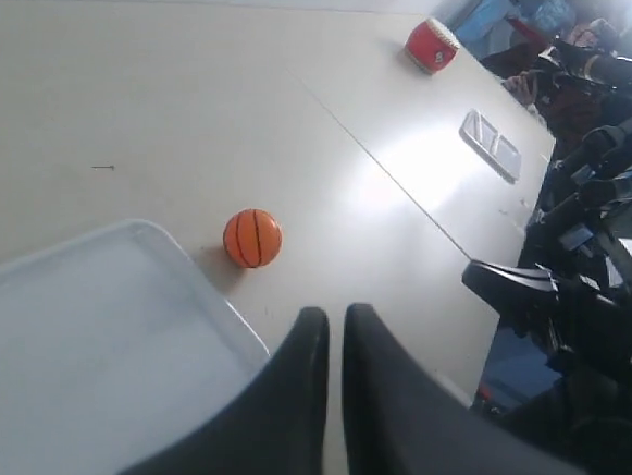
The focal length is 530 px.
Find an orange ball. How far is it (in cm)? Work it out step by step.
Location: (252, 236)
Edges: (223, 239), (282, 239)
Size in pixels = 282 - 223 = 59 px
Actual size ≈ 5.7 cm
Depth = focal length × actual size / size in pixels = 530 × 5.7 / 59 = 51.2 cm
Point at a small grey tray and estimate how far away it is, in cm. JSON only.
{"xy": [491, 144], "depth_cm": 135.2}
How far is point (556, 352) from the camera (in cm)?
46.9
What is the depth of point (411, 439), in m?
0.065
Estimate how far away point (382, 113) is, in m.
1.047
